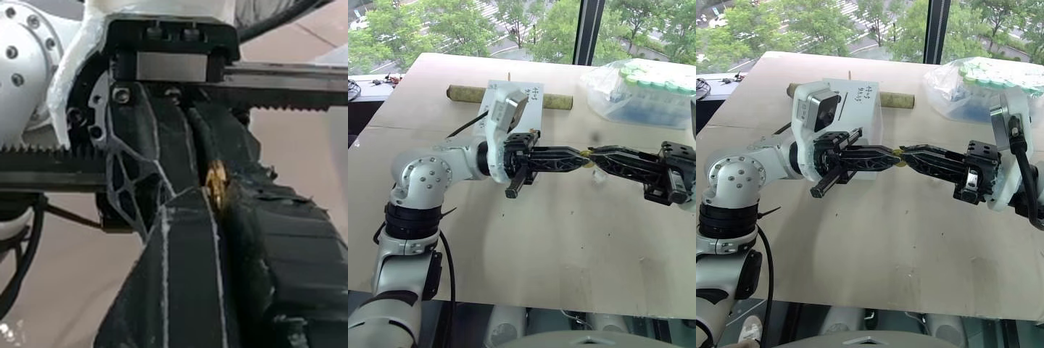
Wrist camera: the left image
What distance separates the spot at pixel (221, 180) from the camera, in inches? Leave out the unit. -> 3.8
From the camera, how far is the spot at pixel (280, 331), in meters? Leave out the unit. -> 0.062
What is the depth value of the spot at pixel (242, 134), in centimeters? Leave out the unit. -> 11.9
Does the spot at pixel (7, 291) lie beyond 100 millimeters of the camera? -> Yes
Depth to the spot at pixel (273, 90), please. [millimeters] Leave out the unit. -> 186
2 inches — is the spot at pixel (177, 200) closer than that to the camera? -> No
